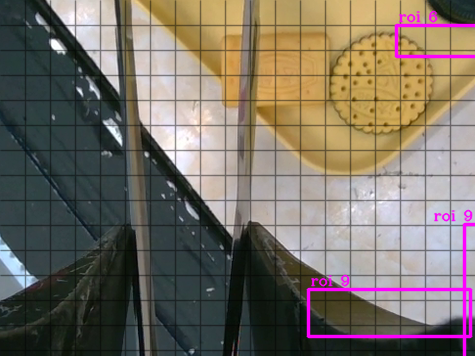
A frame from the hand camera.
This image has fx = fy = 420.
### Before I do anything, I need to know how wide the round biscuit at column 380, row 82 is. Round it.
0.05 m

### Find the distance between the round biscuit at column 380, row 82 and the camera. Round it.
0.21 m

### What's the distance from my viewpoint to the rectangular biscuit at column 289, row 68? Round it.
0.21 m

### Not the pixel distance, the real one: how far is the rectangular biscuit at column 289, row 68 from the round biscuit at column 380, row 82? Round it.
0.05 m

